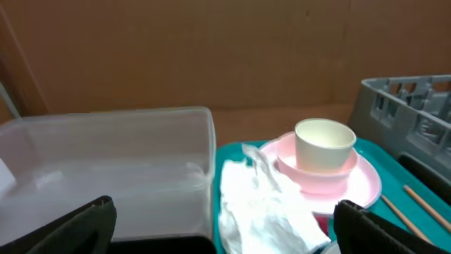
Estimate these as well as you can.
Question: Does a rightward nudge carry the pink plate at (362, 191) away from the centre or toward the centre of the image?
Answer: away from the centre

Question: If the image were rotated 180 degrees, which side would the pink plate at (362, 191) be on, right or left?
Answer: left

